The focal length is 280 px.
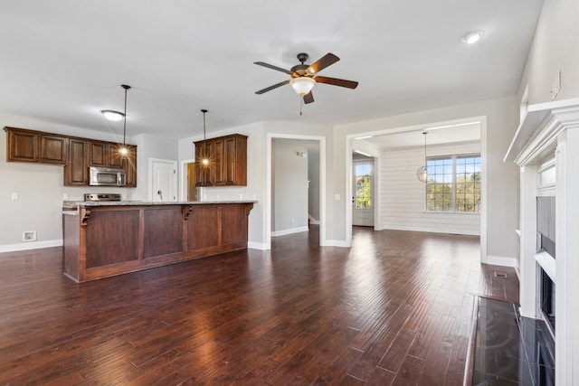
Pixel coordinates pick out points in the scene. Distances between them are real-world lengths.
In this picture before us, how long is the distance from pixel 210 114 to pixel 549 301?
209 inches

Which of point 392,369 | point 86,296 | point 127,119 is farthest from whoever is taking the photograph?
point 127,119

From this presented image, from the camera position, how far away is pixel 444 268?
4.18 m

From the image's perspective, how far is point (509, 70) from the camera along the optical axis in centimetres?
344

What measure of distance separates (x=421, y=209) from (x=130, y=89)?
26.4 feet

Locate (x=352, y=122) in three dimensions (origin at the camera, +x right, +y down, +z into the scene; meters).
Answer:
(1.31, -1.47, 5.80)

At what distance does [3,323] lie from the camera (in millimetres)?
2365

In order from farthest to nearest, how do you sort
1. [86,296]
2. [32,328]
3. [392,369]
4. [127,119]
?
[127,119] → [86,296] → [32,328] → [392,369]

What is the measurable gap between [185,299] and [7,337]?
51.6 inches

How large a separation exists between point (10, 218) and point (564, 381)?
776 cm

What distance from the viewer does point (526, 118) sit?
129cm

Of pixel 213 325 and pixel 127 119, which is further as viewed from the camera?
pixel 127 119

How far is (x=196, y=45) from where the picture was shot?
9.54ft

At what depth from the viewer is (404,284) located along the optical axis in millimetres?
3389

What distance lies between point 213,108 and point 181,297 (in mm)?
3350

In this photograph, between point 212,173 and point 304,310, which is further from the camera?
point 212,173

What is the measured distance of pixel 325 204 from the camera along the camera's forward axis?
605 centimetres

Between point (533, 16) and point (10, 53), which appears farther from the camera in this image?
point (10, 53)

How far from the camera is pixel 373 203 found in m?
9.38

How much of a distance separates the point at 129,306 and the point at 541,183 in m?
3.71

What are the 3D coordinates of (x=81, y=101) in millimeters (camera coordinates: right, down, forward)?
(-3397, -1495, 4570)

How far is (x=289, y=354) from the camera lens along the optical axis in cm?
190

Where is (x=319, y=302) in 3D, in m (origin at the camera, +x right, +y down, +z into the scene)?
(0.31, 1.11, 2.82)
